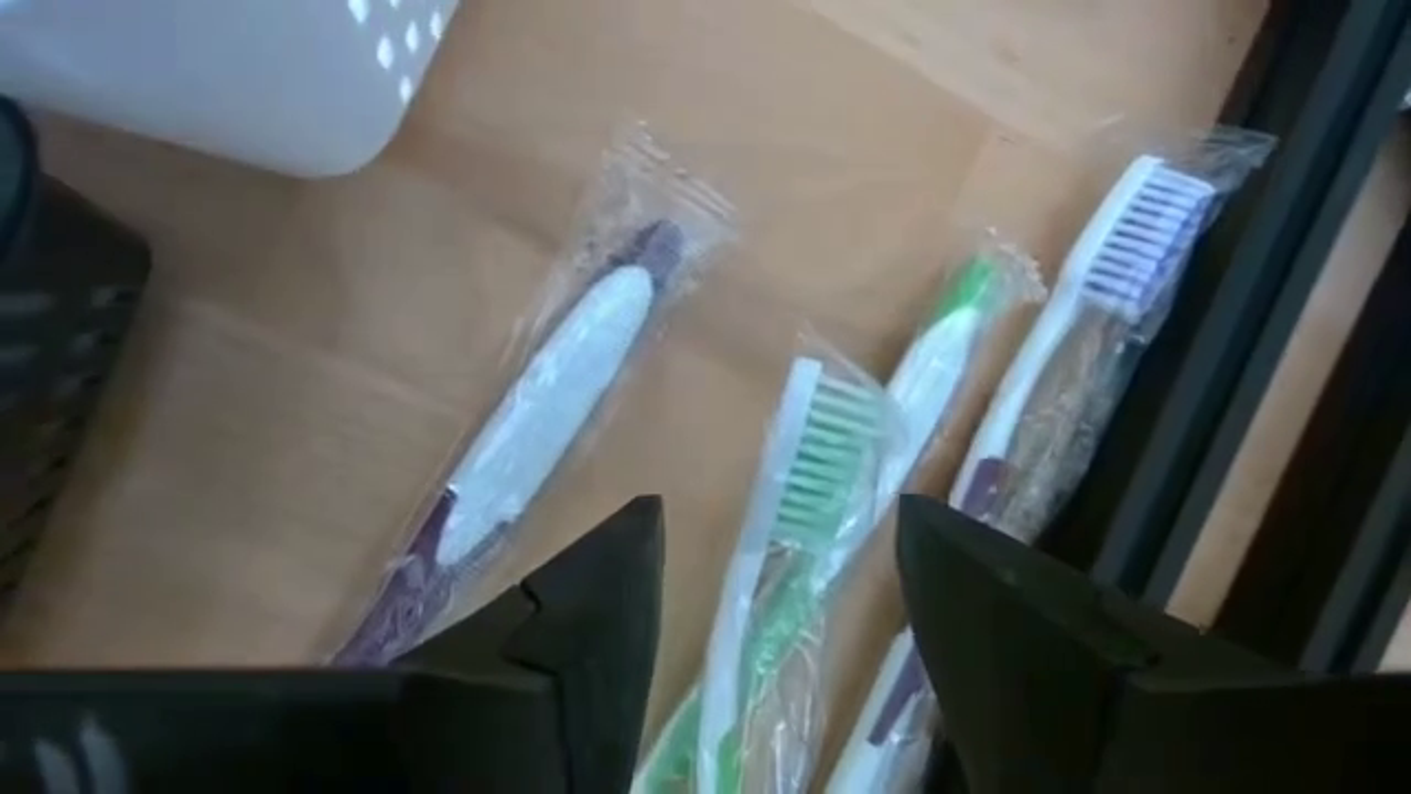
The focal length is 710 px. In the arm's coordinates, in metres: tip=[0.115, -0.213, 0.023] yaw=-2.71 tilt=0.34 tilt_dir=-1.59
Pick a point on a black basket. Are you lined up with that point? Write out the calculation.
Black basket: at (76, 263)
Going straight down, the gripper lands at: (745, 491)
Gap right in the picture ≈ -0.092 m
Gap up in the picture ≈ 0.037 m
Picture right, in the arm's axes = (cos(yaw), sin(yaw)) = (cos(-2.71), sin(-2.71)) = (-0.908, -0.418)
Picture up, in the arm's axes = (-sin(yaw), cos(yaw)) = (0.418, -0.908)
Move = gap right × picture right + gap up × picture up = -0.092 × (-0.908, -0.418) + 0.037 × (0.418, -0.908) = (0.099, 0.005) m
Target = tip + move = (0.115, -0.213) + (0.099, 0.005) = (0.214, -0.208) m
Distance to move = √(0.099² + 0.005²) = 0.099 m
Lined up (within 0.02 m)? 0.099 ≥ 0.02, so no
